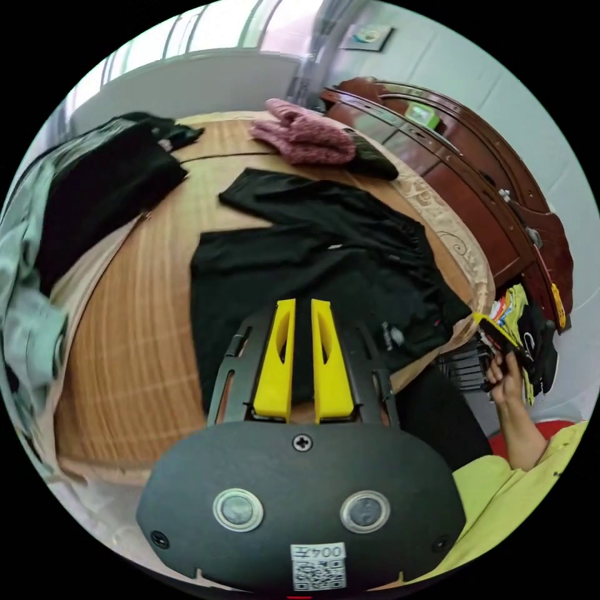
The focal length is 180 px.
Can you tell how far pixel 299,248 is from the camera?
30.5 cm
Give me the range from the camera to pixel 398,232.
41.2 cm
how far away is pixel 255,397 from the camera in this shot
6.4 cm
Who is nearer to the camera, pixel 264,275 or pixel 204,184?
pixel 264,275
